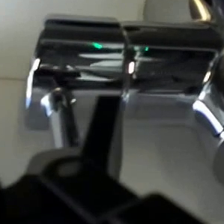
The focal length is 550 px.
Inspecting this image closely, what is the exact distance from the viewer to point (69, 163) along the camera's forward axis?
11.9 cm

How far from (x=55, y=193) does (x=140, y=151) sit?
0.176 meters

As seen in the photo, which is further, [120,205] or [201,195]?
[201,195]

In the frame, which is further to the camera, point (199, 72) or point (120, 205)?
point (199, 72)

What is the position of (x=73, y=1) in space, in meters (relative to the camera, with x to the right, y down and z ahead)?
(-0.019, -0.055, 0.274)

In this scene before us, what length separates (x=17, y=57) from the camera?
28.8cm

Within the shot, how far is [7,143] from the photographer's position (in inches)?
10.46

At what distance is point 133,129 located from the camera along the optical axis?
294 mm

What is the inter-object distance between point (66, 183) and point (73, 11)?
177mm

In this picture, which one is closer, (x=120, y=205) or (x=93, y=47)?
(x=120, y=205)

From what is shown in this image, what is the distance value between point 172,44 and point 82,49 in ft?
0.125

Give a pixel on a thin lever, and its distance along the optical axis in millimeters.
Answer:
(62, 120), 211 millimeters

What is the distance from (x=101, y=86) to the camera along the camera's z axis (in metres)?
0.221

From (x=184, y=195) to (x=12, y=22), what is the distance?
0.121 m

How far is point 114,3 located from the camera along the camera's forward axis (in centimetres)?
28.1

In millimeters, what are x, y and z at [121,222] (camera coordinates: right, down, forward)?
(2, 18, 93)

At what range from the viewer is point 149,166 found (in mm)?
281

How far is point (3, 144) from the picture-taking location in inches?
10.44
